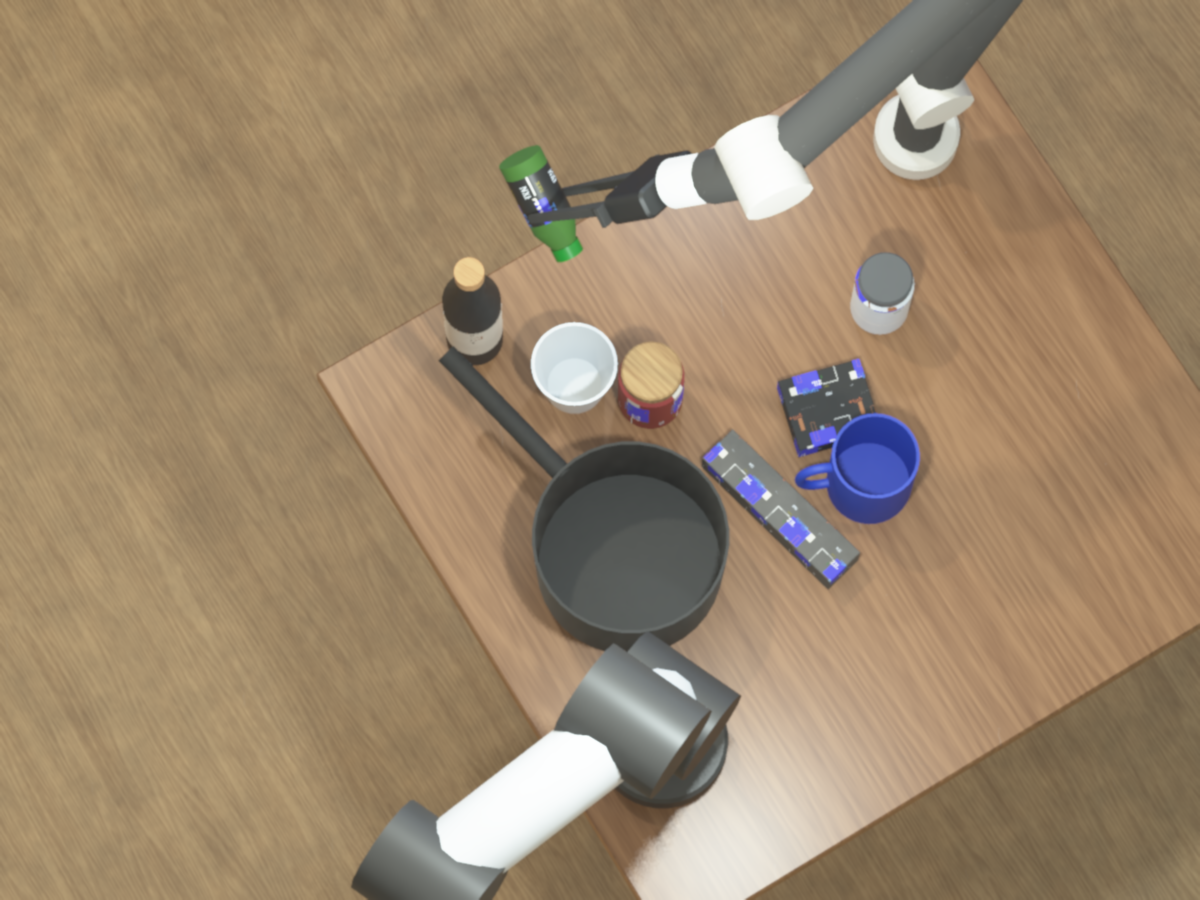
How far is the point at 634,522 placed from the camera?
4.429 meters

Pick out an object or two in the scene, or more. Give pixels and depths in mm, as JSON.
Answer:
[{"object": "pot", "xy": [617, 532], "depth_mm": 4426}, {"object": "jar", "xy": [882, 293], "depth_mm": 4387}]

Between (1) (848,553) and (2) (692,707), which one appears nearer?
(2) (692,707)

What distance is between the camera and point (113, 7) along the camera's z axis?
5413mm

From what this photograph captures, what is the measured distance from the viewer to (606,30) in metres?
5.407

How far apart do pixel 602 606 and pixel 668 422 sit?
8.16 inches

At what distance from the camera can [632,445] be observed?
4.339 metres

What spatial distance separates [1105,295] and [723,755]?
0.646 m

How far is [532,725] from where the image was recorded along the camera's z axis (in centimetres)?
437.8

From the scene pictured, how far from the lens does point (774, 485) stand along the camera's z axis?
440.5cm

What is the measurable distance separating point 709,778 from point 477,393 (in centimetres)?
45.6

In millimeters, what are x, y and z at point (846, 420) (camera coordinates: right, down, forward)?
(256, -31, 4433)

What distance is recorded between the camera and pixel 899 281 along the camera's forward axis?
4.391m

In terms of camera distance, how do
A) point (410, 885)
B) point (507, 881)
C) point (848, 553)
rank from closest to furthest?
point (410, 885) < point (848, 553) < point (507, 881)

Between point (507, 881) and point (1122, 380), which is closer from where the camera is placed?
point (1122, 380)

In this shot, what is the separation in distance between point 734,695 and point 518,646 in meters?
0.325

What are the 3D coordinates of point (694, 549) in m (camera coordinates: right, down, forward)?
(0.098, 0.103, 4.421)

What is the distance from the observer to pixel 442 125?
537.3cm
